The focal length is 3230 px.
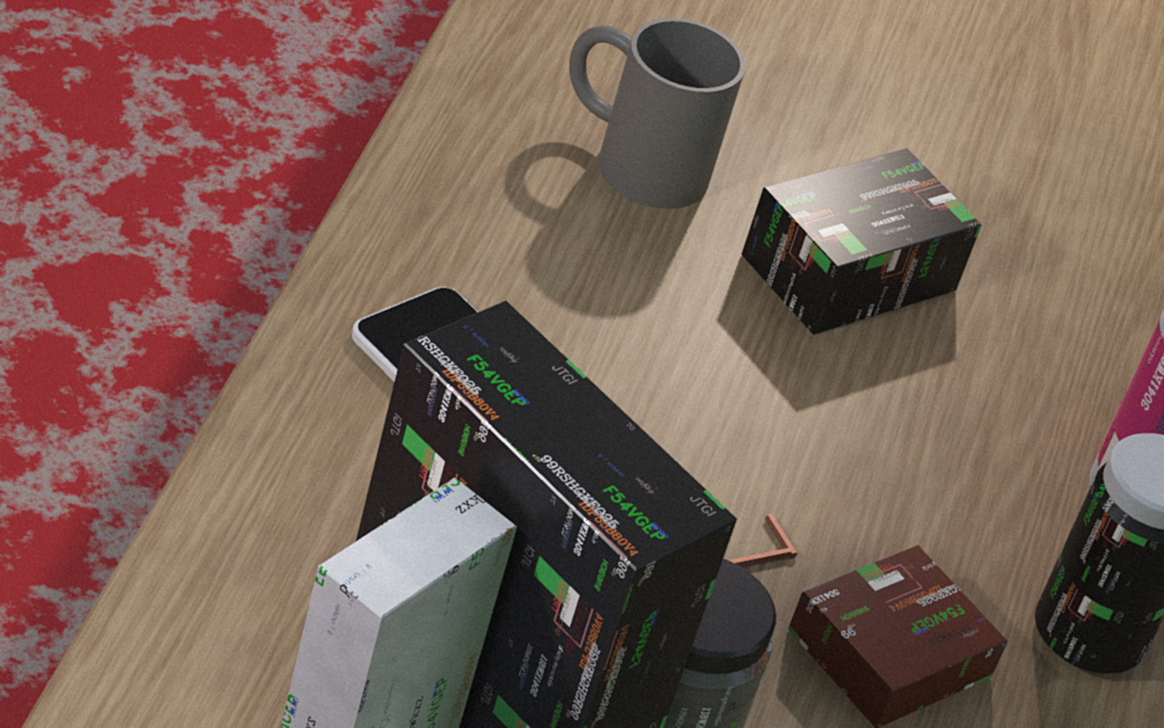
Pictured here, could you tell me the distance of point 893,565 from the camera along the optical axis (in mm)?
1641

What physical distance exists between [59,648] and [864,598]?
1011 mm

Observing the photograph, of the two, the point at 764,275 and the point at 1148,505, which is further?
the point at 764,275

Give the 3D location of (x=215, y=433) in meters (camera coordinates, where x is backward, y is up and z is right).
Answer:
(-1.647, -0.035, -0.187)

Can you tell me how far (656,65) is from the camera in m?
1.864

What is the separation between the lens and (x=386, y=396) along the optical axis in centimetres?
169.5

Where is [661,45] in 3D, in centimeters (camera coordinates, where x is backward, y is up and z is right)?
(-185.5, 18.3, 4.6)

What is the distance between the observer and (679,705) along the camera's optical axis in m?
1.481

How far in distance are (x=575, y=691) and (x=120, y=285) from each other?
143.3 cm

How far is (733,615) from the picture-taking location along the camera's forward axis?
1481 mm

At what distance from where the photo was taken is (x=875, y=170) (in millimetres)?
1841

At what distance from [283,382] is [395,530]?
0.319 metres

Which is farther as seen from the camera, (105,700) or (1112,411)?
(1112,411)

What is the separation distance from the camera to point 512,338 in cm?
144.2

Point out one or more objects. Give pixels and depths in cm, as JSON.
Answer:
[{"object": "mug", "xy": [663, 107], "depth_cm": 181.0}]

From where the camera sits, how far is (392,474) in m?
1.467

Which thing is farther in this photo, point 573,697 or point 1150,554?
point 1150,554

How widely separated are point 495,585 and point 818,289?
0.428 metres
